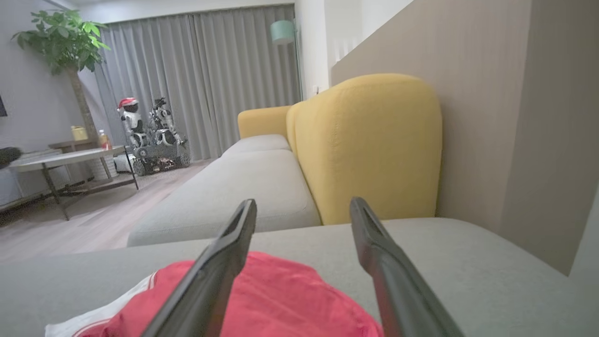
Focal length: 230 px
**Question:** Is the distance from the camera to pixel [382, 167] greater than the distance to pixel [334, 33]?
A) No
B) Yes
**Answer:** A) No

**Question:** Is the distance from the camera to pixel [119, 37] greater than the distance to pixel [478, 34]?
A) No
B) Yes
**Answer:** B) Yes

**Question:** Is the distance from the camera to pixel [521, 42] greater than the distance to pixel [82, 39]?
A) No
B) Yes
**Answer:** A) No

